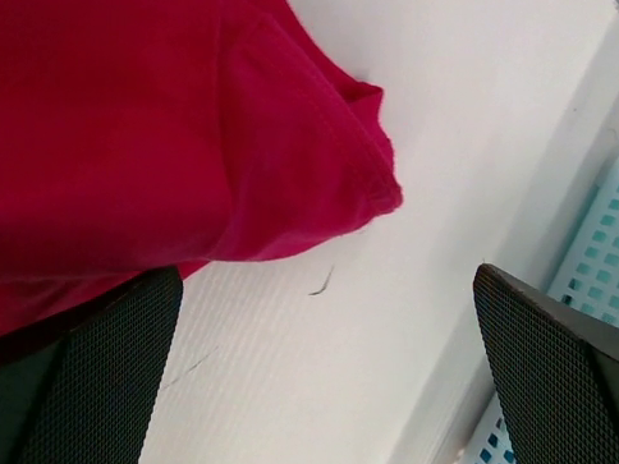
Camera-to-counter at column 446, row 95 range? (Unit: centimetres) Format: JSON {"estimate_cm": 21.3}
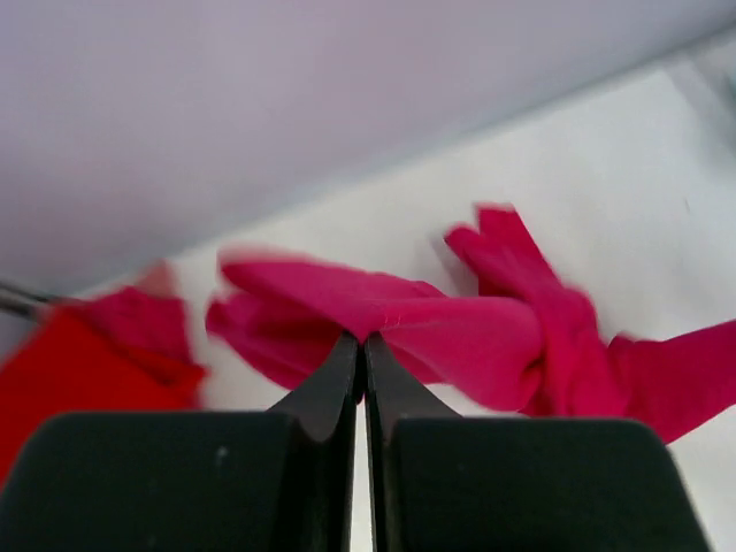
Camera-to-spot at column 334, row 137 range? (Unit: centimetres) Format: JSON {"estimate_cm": 53.1}
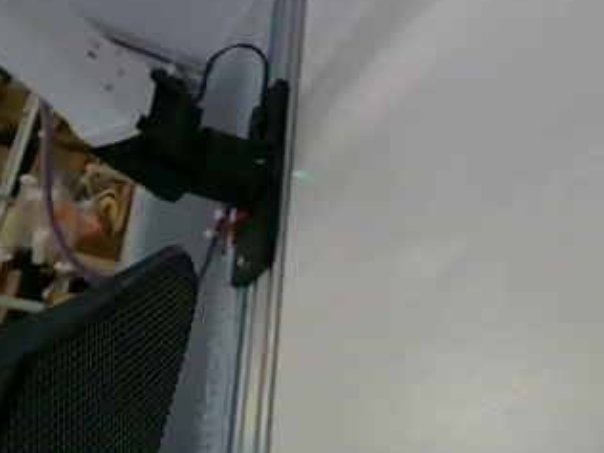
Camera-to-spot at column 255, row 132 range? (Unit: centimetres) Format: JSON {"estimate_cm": 73.1}
